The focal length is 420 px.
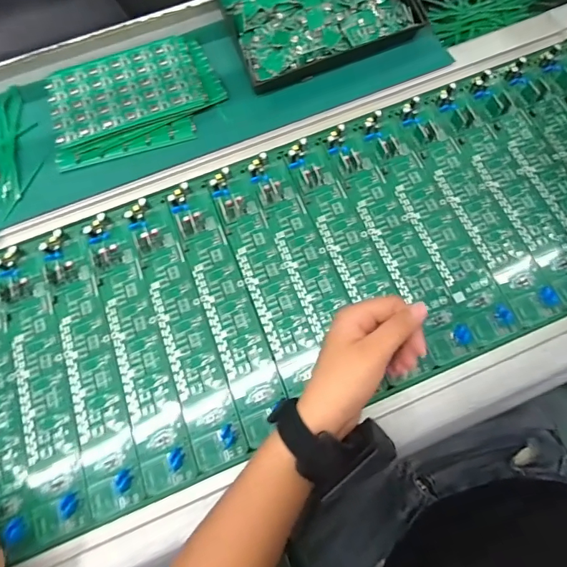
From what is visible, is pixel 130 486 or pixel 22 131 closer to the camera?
pixel 130 486

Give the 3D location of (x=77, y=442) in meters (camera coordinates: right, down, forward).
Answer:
(-0.190, 0.142, 0.417)

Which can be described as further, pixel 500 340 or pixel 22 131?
pixel 22 131

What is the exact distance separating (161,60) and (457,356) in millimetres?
468

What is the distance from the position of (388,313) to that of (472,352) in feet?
0.46

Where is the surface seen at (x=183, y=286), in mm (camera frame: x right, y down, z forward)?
(-104, 0, 449)

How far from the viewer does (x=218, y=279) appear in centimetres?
44.8

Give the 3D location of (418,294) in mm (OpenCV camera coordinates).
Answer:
(137, 8, 436)

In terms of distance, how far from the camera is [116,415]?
0.42 m

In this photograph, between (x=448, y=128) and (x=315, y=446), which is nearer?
(x=315, y=446)

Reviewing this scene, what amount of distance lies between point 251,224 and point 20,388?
0.28m

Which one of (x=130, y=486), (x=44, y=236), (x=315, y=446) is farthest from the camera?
(x=44, y=236)

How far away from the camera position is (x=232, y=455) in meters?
0.41

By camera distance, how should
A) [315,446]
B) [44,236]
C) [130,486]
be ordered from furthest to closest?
[44,236], [130,486], [315,446]

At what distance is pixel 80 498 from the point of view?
0.40 m

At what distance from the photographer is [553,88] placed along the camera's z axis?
0.49 meters

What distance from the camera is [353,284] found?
44.1 cm

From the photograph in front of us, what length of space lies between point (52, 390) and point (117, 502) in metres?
0.12

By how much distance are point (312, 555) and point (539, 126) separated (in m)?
0.54

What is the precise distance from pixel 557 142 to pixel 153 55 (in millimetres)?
490

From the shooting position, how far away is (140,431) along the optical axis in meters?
0.42

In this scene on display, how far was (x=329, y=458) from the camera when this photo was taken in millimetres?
314

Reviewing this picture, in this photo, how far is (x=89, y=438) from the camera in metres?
0.42
